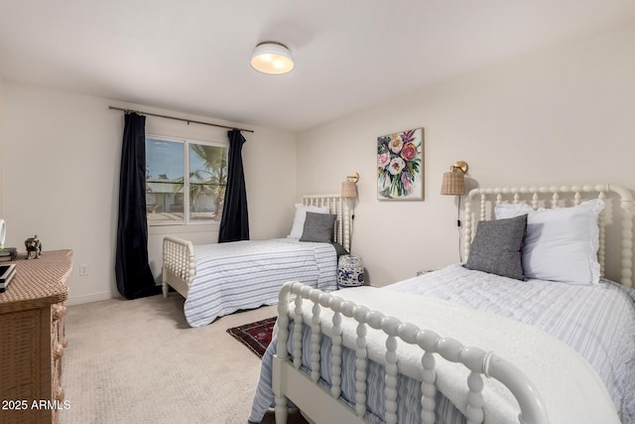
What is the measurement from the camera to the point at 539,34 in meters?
2.10

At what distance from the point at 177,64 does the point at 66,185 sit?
6.16ft

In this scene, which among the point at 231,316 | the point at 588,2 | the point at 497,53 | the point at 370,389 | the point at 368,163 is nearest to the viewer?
the point at 370,389

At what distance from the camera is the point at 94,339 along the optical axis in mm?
2432

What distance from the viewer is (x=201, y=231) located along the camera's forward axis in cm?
413

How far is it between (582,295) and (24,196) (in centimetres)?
454

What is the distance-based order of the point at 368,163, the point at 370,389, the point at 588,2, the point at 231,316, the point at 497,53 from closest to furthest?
1. the point at 370,389
2. the point at 588,2
3. the point at 497,53
4. the point at 231,316
5. the point at 368,163

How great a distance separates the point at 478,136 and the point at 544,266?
4.20ft

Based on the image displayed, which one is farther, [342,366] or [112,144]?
[112,144]

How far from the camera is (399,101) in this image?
3.35 meters

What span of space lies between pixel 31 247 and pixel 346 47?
248cm

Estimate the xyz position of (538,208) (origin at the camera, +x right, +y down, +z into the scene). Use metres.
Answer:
(1.65, -0.03, 2.28)

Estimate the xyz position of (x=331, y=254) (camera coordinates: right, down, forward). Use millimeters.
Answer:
(174, 517, 3689)

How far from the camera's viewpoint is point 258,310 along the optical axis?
10.3 feet

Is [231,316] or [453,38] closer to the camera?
[453,38]

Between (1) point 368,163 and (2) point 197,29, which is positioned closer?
(2) point 197,29

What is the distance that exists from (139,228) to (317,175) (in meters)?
2.42

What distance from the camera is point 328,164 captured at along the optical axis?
433 centimetres

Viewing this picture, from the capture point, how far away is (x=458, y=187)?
8.73 ft

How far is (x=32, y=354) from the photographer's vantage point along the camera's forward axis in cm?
102

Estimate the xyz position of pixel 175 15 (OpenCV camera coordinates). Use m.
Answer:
(-0.90, -1.24, 1.92)

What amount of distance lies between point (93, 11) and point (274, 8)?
1124 millimetres

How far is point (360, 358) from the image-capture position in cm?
103
